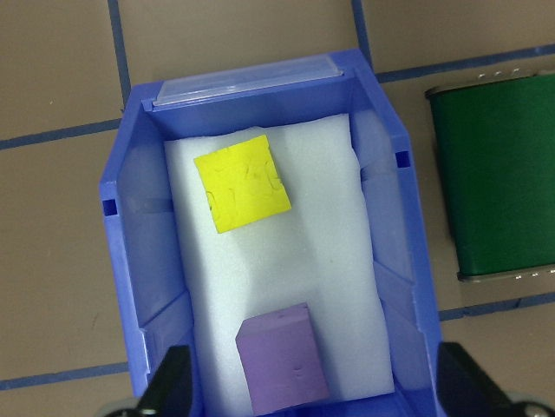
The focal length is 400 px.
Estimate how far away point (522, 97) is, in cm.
31.5
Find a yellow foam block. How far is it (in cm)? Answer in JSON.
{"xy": [245, 190], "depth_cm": 29.8}
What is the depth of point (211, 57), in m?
0.395
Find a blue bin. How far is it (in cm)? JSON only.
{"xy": [168, 110], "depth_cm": 32.8}
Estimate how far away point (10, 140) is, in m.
0.400
